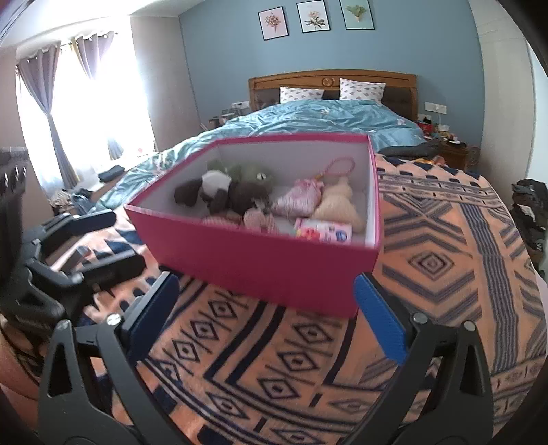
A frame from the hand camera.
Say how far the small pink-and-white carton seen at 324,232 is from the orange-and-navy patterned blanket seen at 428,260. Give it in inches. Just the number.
5.7
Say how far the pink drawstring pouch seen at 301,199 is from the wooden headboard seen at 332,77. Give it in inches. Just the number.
74.8
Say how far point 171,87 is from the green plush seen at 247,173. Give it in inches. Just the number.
102.1
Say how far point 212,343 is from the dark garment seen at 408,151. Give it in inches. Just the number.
30.7
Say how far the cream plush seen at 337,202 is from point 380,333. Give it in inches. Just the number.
8.0
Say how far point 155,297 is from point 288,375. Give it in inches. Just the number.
5.5
